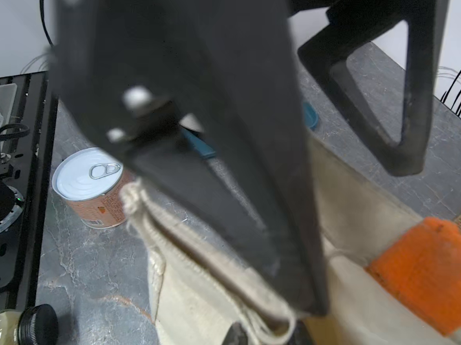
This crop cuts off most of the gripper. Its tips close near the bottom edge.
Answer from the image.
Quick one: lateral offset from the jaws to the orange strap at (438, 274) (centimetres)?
Right by 6.0 cm

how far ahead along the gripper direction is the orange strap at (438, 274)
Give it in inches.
0.3 in

